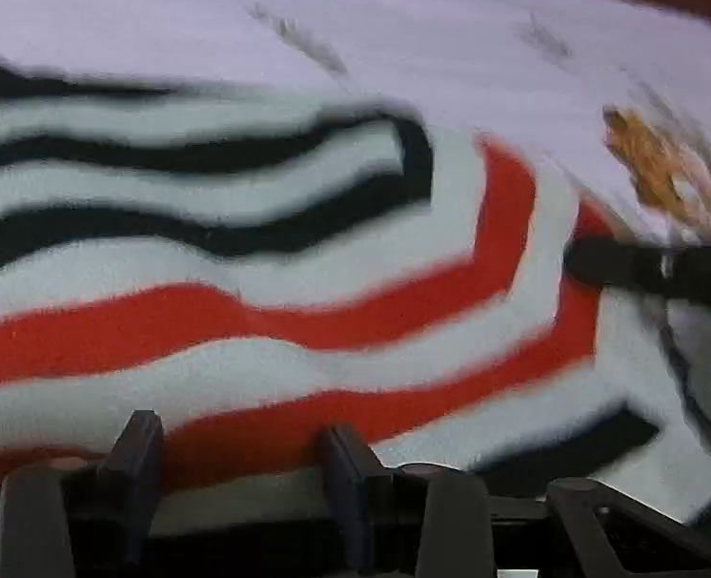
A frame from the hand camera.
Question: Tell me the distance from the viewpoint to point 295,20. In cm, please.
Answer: Point 295,20 sits about 37 centimetres away.

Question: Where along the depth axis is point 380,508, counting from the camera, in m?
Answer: Roughly 0.11 metres.

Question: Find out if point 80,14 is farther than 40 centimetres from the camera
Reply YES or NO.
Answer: NO.

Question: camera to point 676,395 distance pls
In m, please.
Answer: Roughly 0.31 metres.

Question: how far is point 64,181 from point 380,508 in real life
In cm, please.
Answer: About 14 centimetres apart.

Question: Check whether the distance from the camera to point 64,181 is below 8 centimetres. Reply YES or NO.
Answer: NO.

